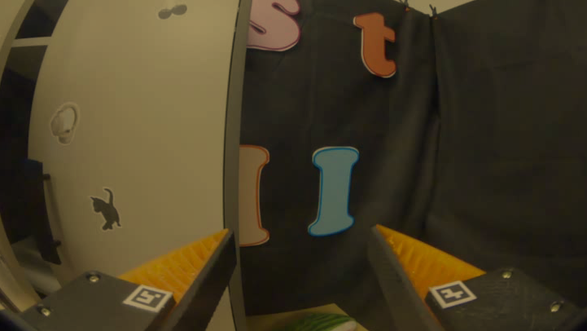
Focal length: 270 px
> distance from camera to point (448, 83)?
31.8 in.
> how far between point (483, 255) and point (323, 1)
42.7 in.
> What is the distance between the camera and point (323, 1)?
26.5 in.
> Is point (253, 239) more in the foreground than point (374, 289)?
Yes.
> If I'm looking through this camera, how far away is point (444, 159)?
32.5 in.
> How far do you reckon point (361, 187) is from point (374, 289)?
18.7 in.
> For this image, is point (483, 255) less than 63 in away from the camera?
Yes.
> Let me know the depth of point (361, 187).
30.4 in.
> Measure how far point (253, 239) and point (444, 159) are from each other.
27.6 in.
